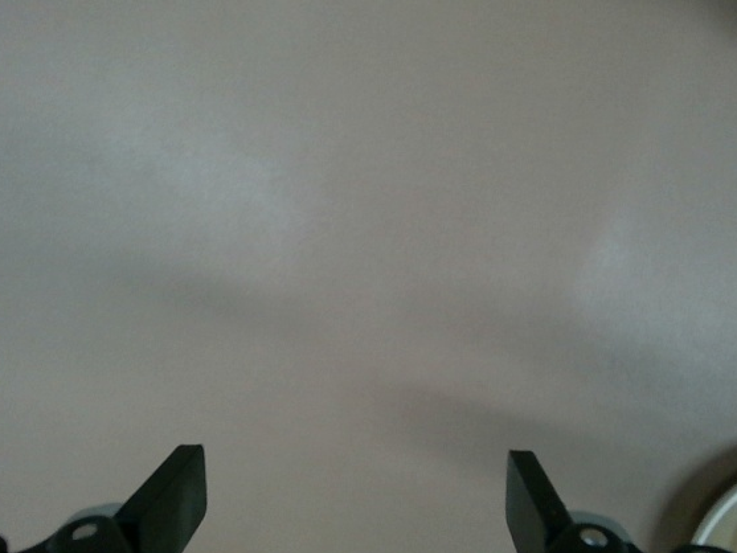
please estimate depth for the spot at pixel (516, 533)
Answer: 13.6 cm
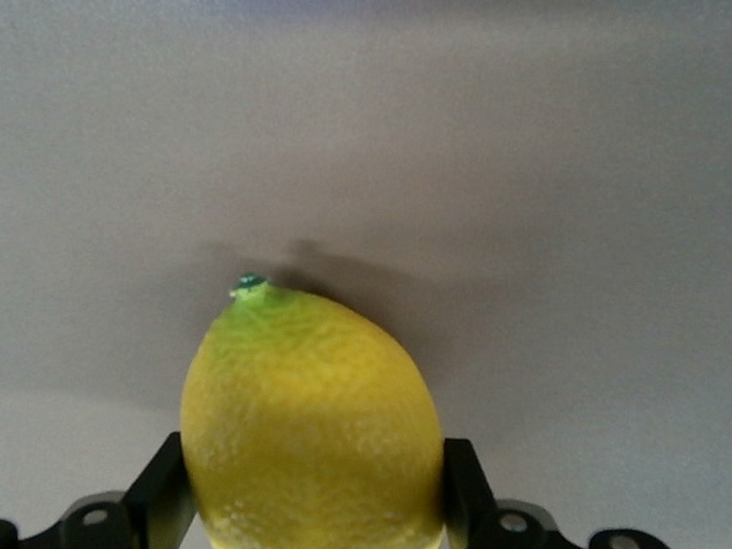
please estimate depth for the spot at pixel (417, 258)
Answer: 14.7 cm
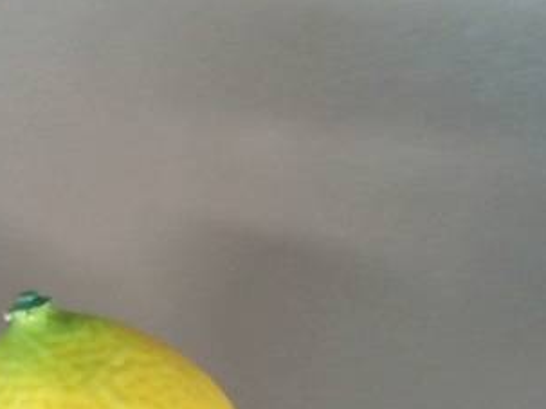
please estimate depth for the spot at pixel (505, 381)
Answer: 26.6 cm
